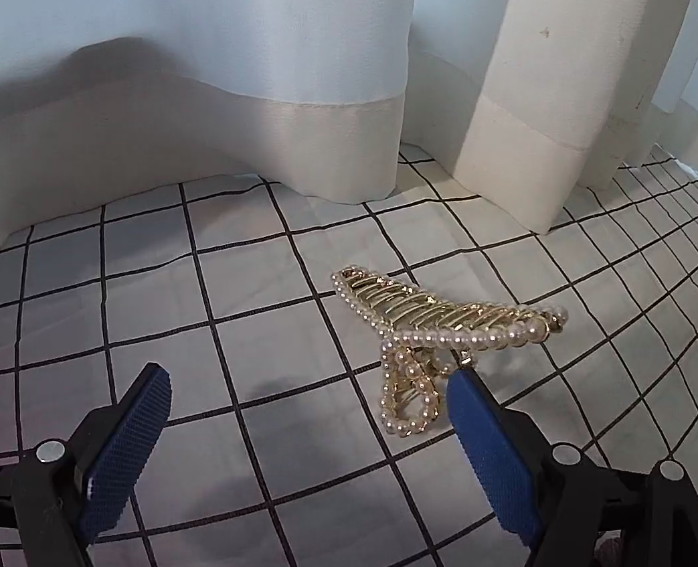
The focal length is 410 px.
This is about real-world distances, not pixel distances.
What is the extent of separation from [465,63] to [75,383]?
24.9 centimetres

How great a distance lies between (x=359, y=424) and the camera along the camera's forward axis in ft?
0.495

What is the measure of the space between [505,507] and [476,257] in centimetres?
15.1

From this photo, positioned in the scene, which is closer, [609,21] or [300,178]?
[609,21]

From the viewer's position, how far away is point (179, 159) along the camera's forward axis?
0.201 m

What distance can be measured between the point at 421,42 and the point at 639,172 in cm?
26.9

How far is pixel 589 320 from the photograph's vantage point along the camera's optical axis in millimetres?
199

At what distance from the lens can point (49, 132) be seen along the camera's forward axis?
154 mm

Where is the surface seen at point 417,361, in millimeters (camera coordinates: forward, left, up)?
(135, -23, -26)

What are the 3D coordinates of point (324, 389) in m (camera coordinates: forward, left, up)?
(0.157, 0.009, -0.041)

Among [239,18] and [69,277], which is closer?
[239,18]

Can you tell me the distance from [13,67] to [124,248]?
110 mm

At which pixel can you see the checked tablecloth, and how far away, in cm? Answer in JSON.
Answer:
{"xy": [242, 481], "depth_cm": 13.0}

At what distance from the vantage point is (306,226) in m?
0.206

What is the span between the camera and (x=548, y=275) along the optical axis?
0.701 ft

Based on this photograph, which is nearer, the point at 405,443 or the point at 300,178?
the point at 405,443

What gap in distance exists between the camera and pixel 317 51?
13.7 cm

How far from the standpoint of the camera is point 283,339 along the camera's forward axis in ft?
0.548
